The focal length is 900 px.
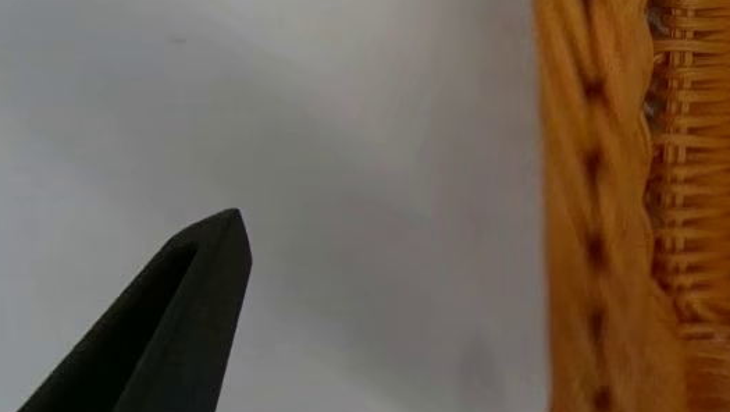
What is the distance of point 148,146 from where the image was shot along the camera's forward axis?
0.224 m

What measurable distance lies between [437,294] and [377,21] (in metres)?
0.069

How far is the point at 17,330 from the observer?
23.4 cm

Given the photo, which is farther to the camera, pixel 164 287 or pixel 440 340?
pixel 440 340

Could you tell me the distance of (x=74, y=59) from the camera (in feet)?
0.724

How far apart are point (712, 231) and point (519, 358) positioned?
0.199 feet

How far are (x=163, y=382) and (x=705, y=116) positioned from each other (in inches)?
6.23

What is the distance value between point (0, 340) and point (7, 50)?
0.069 metres

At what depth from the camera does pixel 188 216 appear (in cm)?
22.8

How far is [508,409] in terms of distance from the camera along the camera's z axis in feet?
0.778

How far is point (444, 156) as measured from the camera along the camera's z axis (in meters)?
0.223

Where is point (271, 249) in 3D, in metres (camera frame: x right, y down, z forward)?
(-0.022, 0.011, 0.229)

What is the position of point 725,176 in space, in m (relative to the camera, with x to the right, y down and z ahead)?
(0.089, -0.008, 0.211)

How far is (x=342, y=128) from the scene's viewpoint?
222 mm

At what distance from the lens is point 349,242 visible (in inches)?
8.99

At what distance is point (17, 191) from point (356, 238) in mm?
78

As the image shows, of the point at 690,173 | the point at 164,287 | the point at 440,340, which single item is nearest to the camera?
the point at 164,287

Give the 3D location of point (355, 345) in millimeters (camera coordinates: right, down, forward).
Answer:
(-2, 36, 234)

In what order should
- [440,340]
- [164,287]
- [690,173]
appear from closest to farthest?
[164,287] → [690,173] → [440,340]

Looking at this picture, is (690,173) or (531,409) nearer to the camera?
(690,173)

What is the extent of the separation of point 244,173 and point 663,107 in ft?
0.335

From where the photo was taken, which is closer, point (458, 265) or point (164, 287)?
point (164, 287)

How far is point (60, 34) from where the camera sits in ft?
0.720
